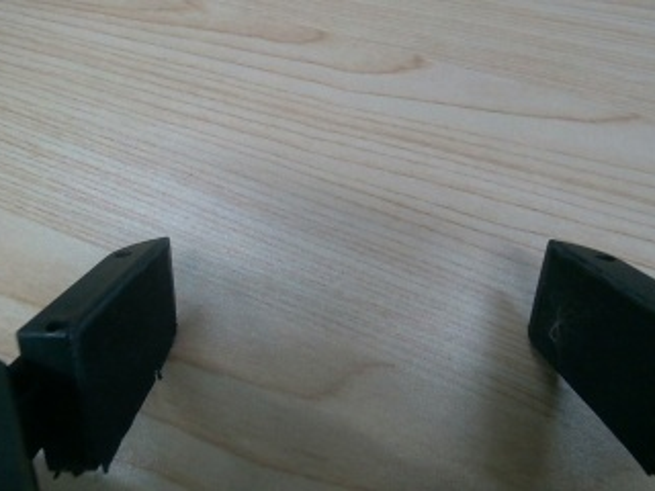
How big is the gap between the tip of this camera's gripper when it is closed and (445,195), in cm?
3.5

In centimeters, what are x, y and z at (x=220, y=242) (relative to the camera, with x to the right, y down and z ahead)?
(-2.7, -0.1, 11.0)

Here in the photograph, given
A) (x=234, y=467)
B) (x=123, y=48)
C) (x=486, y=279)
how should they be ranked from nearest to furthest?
1. (x=234, y=467)
2. (x=486, y=279)
3. (x=123, y=48)

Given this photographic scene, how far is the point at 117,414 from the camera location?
0.069 metres

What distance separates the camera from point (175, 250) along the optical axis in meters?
0.109

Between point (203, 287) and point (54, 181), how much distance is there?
54 mm

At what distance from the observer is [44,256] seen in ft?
0.352

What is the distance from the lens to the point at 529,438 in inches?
3.66

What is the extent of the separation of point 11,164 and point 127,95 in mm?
38

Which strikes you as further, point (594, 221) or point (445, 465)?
point (594, 221)

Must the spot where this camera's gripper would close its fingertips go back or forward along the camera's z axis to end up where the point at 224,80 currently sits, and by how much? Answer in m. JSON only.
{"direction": "forward", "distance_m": 0.021}

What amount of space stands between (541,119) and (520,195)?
0.029 m

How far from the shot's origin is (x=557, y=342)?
0.085 m

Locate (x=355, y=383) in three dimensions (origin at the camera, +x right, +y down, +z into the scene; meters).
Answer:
(0.006, 0.030, 0.097)

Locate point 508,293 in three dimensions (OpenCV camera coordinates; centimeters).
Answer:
(4.3, 1.1, 10.7)

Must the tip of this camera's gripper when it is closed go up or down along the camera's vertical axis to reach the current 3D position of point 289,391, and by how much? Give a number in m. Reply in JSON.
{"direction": "down", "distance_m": 0.023}

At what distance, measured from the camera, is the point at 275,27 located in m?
0.145

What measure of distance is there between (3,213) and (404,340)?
0.107m

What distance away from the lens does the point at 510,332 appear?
0.103 meters

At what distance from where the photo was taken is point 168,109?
12.9 cm

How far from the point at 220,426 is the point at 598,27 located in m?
0.170

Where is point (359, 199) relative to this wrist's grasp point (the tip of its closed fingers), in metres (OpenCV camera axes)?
(0.004, -0.021, 0.005)

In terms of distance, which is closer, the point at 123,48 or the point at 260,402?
the point at 260,402

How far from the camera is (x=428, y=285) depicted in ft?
0.352

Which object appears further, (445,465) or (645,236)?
(645,236)

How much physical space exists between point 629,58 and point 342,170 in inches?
4.09

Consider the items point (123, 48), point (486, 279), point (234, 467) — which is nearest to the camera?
point (234, 467)
